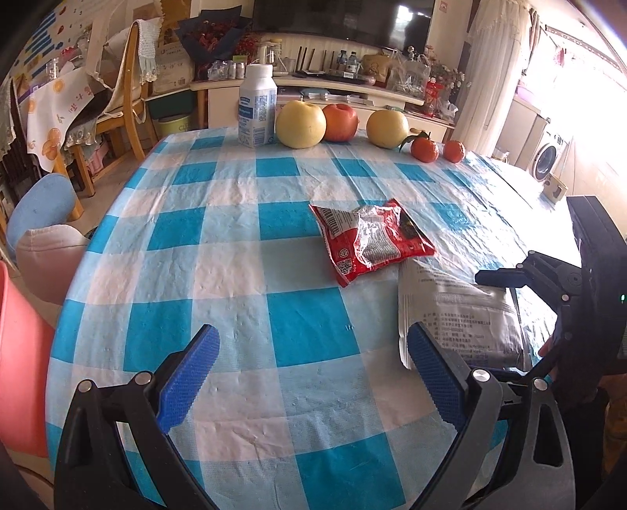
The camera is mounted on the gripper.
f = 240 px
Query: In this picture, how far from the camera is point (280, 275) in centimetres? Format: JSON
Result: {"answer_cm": 18.9}
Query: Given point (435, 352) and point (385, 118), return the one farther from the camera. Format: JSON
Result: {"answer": "point (385, 118)"}
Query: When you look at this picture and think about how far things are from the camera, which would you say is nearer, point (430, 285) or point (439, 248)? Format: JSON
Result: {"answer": "point (430, 285)"}
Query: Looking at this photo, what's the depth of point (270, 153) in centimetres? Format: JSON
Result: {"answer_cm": 33.6}
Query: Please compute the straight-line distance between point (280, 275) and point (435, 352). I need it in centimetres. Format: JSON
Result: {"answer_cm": 13.2}
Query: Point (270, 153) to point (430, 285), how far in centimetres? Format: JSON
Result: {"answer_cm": 29.0}
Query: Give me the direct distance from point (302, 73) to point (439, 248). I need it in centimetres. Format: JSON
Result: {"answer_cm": 150.6}
